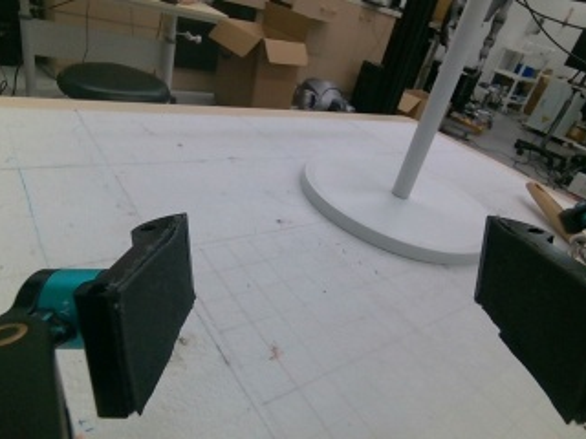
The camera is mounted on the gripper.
From the viewpoint of this photo, point [17, 88] is 7 ft away.
In camera coordinates, point [504, 52] has a depth of 14 ft.
Measured point to point, point [8, 264] and point [198, 30] are 8 ft apart.
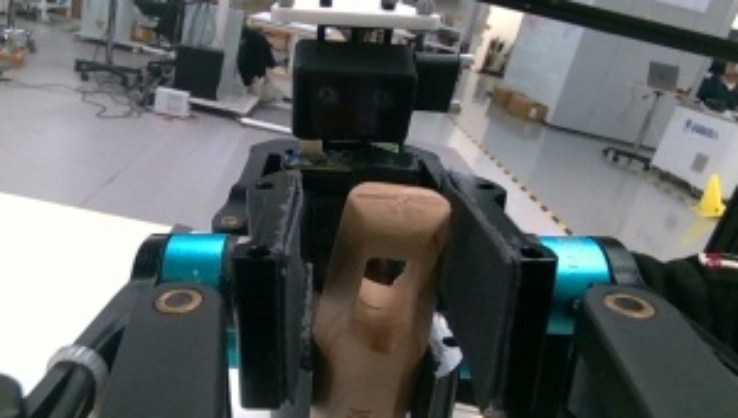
From the viewpoint of this photo, point [675, 65] is 15 ft away.
In camera coordinates, point [237, 20] has a depth of 12 ft.
Measured point to point, point [490, 74] and point [239, 50] are 9 ft apart.
